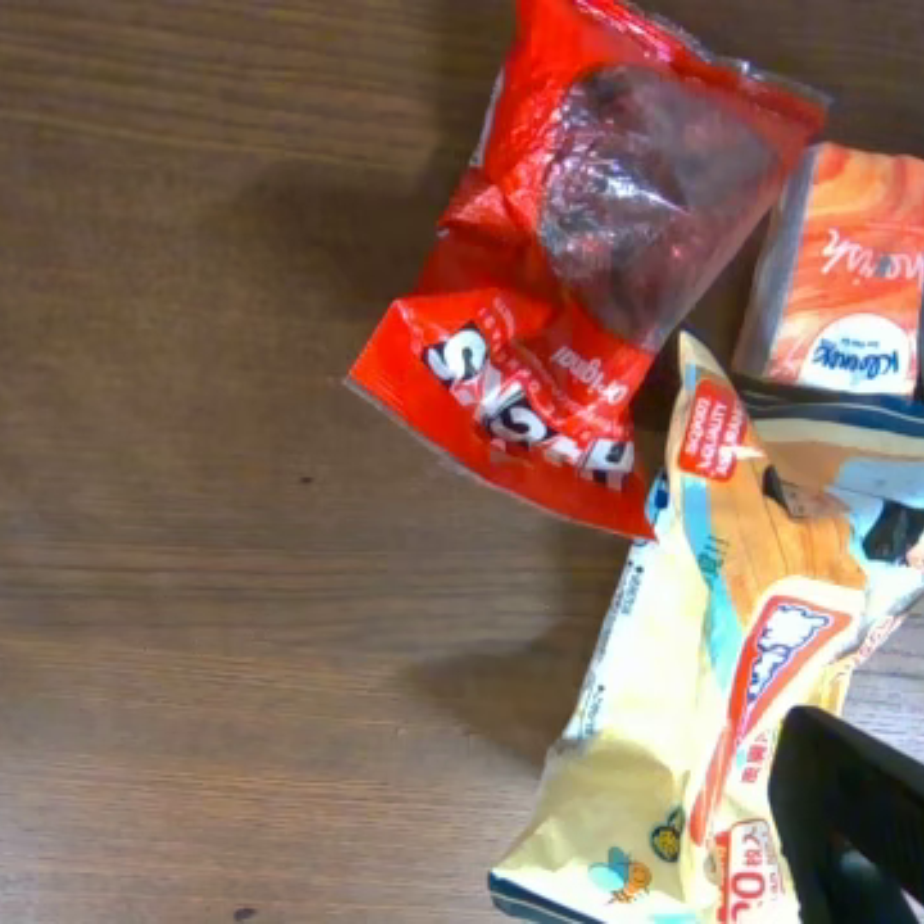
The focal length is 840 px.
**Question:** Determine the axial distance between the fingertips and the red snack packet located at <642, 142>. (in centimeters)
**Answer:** Roughly 18.7 centimeters.

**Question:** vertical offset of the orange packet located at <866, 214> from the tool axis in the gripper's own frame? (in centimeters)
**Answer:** The TCP, moving up or down in gripper coordinates to center on the orange packet located at <866, 214>, needs to go 3.0 centimeters up.

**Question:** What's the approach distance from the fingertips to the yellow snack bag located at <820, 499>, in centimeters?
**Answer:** That'd be 14.1 centimeters.

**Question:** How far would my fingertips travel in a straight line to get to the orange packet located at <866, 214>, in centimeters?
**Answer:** Looks like 24.4 centimeters.

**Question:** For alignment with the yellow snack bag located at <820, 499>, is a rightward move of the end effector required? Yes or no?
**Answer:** Yes

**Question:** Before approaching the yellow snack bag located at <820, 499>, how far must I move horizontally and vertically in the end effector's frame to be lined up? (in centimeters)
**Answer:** In the gripper frame, pointing the fingers straight at the yellow snack bag located at <820, 499> calls for a shift of 13.1 centimeters to the right and 4.3 centimeters down.

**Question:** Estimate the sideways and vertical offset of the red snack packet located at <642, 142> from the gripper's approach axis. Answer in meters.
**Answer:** It's 0.079 meters to the right and 0.050 meters up in the gripper's frame.

